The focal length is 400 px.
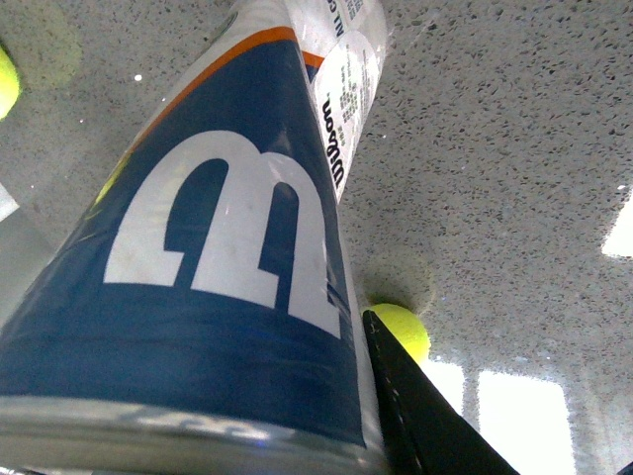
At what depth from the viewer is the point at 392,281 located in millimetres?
323

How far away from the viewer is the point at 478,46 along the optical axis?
191mm

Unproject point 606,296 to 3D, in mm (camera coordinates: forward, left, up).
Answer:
(268, -199, -36)

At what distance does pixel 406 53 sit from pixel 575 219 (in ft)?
0.465

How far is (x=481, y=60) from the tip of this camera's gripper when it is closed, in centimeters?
16.3

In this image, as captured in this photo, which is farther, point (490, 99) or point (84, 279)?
point (490, 99)

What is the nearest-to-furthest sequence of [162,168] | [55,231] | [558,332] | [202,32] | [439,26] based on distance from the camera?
[162,168]
[439,26]
[202,32]
[558,332]
[55,231]

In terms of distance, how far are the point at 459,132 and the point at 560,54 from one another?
0.188 feet

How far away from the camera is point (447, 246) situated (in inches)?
11.06

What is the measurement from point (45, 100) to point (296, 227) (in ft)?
1.105

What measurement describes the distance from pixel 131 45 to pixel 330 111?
18.9 cm

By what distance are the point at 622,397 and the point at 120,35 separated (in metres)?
0.474

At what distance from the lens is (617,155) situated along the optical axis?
20.5 cm

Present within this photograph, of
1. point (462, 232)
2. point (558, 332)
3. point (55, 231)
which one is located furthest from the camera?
point (55, 231)

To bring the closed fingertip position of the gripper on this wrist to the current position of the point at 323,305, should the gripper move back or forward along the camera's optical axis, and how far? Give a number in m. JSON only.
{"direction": "back", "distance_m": 0.033}

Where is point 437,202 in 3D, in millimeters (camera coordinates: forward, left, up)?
(258, -80, 27)

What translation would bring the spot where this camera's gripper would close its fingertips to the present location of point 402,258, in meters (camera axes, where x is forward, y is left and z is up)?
(0.200, -0.057, 0.009)

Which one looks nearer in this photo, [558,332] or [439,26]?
[439,26]

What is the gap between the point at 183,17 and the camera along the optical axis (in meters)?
0.227

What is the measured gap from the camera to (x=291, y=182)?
7.7 centimetres

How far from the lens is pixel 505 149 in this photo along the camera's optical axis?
22.1 centimetres

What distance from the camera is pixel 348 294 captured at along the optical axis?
7.9 centimetres

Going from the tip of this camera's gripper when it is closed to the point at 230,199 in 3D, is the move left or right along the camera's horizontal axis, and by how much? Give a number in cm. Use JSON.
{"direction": "left", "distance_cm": 2.4}

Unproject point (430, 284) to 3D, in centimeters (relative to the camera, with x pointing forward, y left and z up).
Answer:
(31.2, -9.1, -3.3)

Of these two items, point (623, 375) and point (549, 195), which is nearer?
point (549, 195)

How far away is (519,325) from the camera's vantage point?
0.312 m

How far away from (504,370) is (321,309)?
1.154 feet
